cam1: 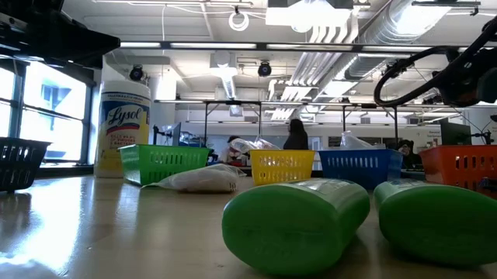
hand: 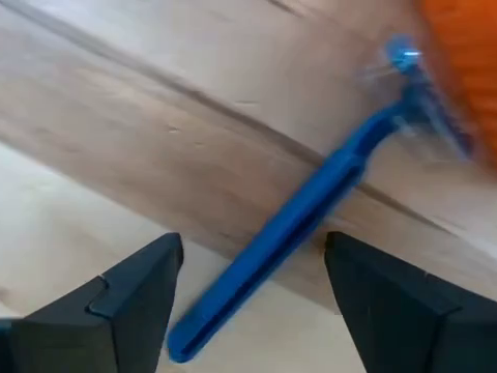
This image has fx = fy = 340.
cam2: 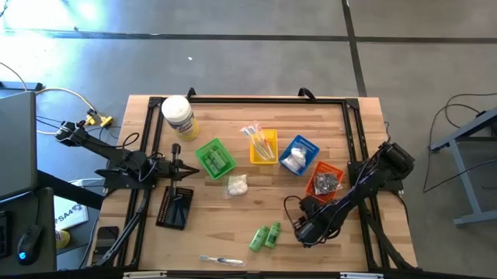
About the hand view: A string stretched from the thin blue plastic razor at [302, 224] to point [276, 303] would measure 3.0cm.
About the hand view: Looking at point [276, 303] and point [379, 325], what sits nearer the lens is point [379, 325].
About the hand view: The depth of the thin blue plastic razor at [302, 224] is 10.0cm.
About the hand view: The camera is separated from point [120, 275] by 7.2cm.
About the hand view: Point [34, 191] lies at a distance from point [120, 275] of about 4.7cm.
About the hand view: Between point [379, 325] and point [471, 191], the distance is 5.5cm.
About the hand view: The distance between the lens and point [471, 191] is 10.6cm.
